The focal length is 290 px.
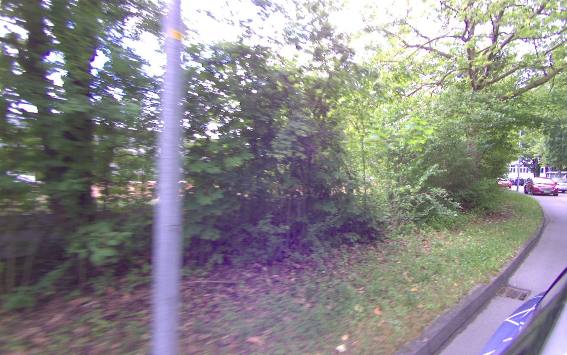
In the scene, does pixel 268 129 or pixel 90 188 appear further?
pixel 268 129

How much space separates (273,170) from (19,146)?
309 centimetres

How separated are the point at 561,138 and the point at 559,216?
35372 mm

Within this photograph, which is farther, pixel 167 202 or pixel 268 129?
pixel 268 129

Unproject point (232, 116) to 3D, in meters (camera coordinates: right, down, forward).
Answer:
(-0.60, -0.69, 3.69)

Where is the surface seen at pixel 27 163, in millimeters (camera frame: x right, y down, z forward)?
(-2226, -89, 2582)

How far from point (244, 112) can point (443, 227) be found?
5.99 meters

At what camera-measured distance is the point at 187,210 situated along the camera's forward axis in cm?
343

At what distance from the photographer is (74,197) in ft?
11.0

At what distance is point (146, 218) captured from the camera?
3.80 metres

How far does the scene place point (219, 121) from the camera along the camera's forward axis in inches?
161

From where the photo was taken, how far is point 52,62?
87.6 inches

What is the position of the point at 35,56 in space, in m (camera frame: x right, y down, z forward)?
(-1.98, -0.92, 2.38)

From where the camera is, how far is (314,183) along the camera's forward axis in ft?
14.6

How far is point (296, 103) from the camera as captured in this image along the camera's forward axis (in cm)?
402

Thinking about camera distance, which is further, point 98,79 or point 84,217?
point 84,217

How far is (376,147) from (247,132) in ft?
17.8

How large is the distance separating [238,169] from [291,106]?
1169 millimetres

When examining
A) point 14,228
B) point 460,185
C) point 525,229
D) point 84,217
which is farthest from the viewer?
point 460,185

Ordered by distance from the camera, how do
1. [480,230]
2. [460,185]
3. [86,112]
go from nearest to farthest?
[86,112], [480,230], [460,185]

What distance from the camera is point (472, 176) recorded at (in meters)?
11.1

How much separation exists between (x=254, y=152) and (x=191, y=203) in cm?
116

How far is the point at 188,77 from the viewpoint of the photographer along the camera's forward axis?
1.59 metres
